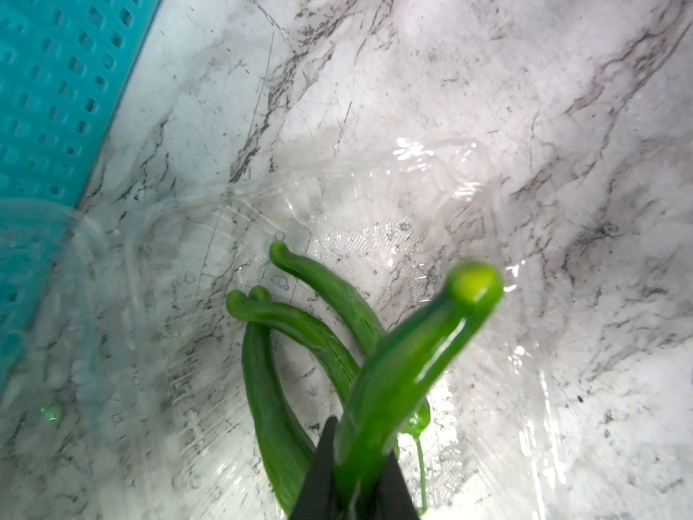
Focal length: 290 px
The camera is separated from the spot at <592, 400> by 137 mm.
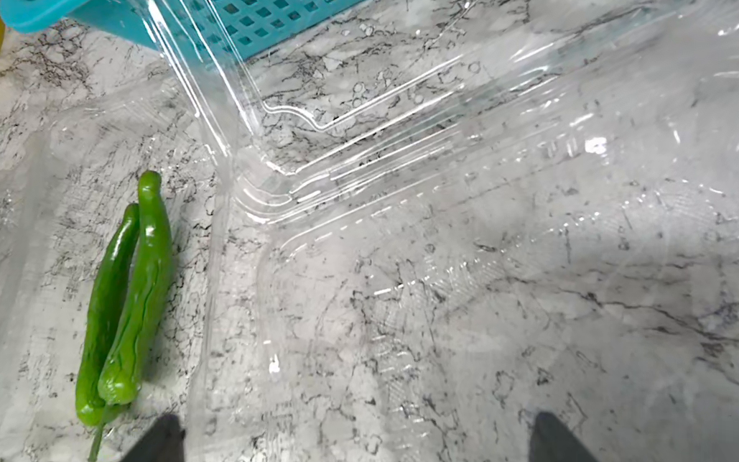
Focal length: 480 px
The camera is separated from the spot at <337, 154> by 247 mm.
